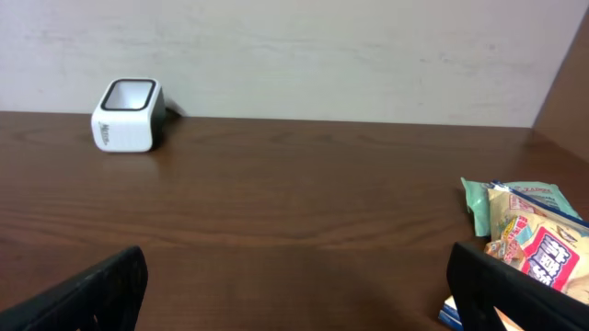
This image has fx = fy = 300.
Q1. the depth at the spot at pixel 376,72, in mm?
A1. 568mm

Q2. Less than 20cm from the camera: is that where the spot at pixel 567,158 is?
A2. no

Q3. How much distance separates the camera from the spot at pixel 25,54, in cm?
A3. 53.0cm

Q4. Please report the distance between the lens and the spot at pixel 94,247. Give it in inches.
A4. 12.1in

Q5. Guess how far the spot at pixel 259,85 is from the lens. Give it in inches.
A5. 22.6in

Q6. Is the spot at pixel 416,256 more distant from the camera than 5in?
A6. yes

